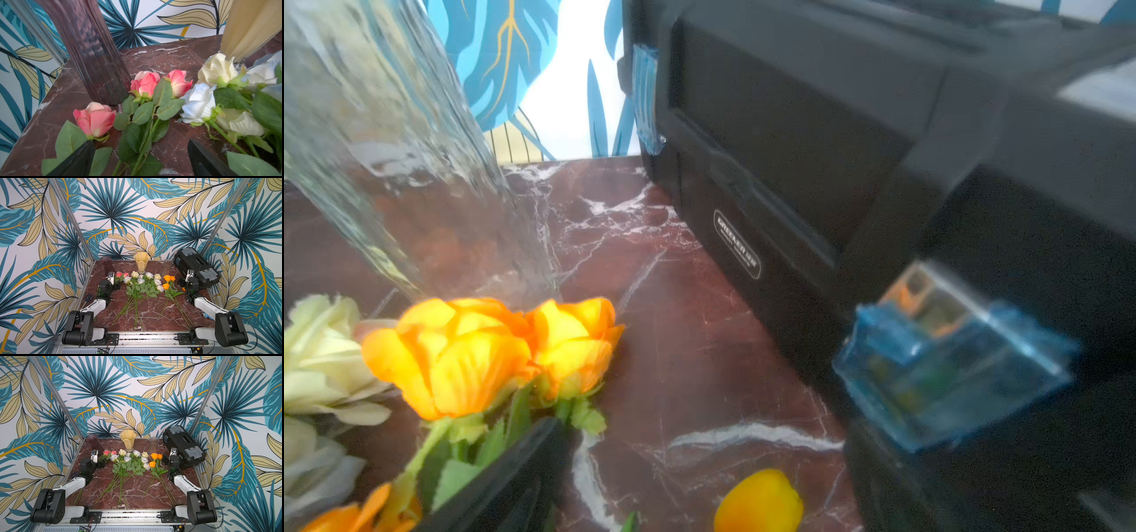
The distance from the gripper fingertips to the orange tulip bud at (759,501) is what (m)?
0.090 meters

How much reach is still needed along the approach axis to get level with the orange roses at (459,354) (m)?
0.050 meters

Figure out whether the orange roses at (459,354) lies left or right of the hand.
left

